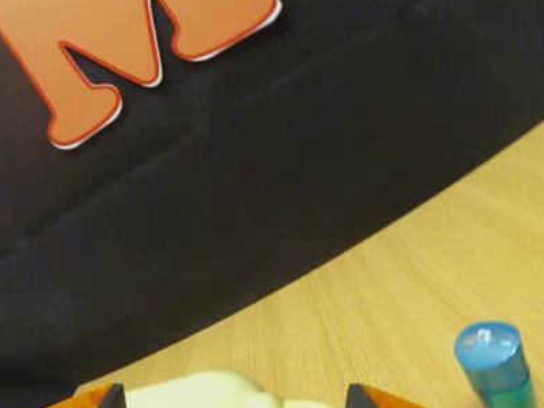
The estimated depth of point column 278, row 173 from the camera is 27 inches.
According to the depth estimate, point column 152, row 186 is 26 inches from the camera.
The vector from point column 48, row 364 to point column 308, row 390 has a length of 22 inches.
